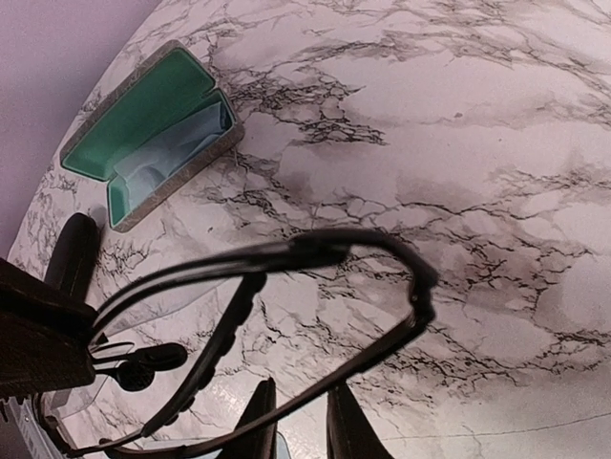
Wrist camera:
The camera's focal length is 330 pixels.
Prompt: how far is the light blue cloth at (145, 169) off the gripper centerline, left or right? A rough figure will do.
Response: left by 15 cm

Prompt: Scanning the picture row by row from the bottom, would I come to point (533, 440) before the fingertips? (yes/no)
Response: yes

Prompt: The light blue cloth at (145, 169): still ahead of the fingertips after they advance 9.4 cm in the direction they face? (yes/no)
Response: yes

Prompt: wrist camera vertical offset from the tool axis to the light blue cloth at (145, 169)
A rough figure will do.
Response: up by 1 cm

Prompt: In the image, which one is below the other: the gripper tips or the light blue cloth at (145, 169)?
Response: the gripper tips

